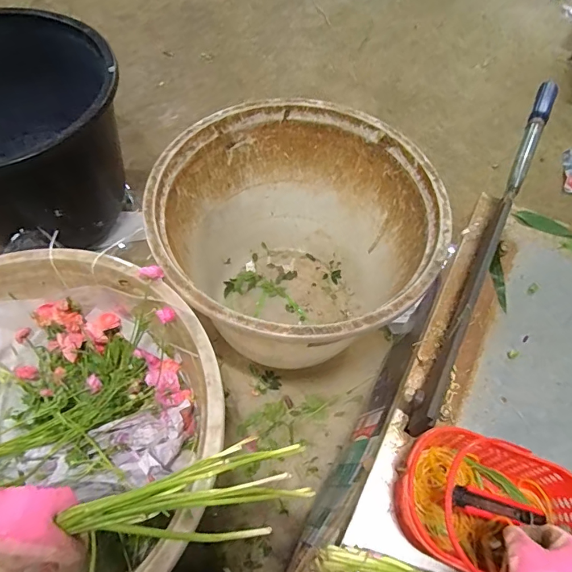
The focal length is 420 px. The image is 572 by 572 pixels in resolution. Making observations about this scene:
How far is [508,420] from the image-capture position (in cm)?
57.3

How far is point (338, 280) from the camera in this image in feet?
5.12

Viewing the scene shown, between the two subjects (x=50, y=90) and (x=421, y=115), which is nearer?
(x=50, y=90)

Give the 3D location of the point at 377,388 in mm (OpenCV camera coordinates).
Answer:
(242, 268, 1114)

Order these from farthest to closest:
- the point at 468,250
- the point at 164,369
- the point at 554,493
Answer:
the point at 164,369
the point at 468,250
the point at 554,493

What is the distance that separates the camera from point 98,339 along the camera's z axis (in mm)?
1037

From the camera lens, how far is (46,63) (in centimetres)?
145.1

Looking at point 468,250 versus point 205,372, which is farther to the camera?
point 205,372

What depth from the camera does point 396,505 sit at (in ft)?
1.68

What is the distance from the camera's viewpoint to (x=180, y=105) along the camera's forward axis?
2009 millimetres

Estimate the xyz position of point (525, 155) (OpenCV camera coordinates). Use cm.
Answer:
(38.4, -20.9, 67.8)

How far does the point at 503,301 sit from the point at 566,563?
0.39m

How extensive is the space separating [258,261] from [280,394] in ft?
1.66

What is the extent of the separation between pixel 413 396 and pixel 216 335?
3.240ft

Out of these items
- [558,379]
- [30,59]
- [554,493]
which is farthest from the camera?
[30,59]

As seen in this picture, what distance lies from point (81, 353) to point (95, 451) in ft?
0.77

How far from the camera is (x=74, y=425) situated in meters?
0.96

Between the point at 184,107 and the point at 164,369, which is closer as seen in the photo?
the point at 164,369

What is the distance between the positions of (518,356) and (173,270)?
2.161ft

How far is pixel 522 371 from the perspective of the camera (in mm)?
604

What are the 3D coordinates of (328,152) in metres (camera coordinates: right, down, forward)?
(0.131, -0.413, 1.311)

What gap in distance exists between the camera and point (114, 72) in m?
1.19

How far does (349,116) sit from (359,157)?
0.394 ft
